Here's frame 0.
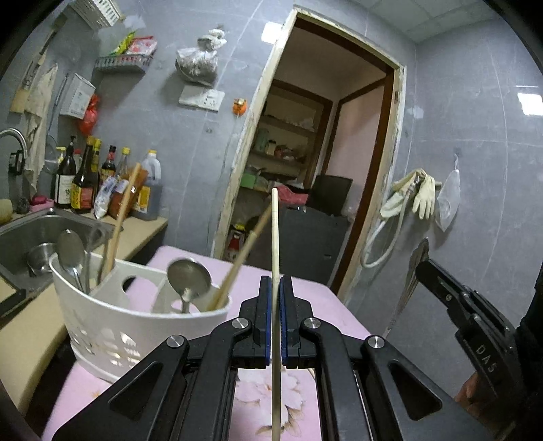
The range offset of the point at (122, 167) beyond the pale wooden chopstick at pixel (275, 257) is 51.0 cm.
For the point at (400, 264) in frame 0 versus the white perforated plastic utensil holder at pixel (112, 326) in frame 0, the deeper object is the point at (400, 264) in frame 0.
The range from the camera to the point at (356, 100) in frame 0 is 154.8 cm.
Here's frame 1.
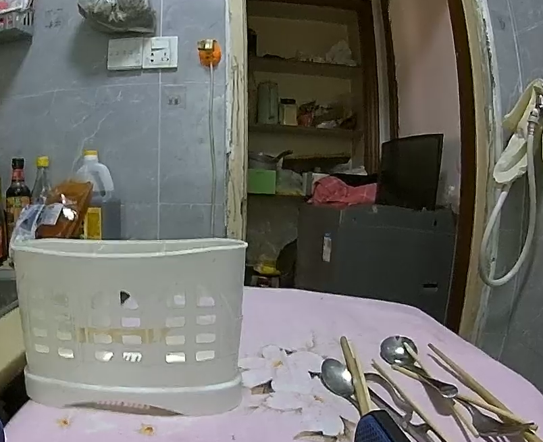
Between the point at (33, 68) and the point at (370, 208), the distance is 114.7 cm.
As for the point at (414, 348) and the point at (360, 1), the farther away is the point at (360, 1).
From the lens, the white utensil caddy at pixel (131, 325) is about 28.0 cm away.
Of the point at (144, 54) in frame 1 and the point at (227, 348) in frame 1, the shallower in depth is the point at (227, 348) in frame 1.
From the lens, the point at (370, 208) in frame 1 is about 144.7 cm away.
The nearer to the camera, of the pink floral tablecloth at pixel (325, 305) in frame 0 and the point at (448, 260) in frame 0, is the pink floral tablecloth at pixel (325, 305) in frame 0.
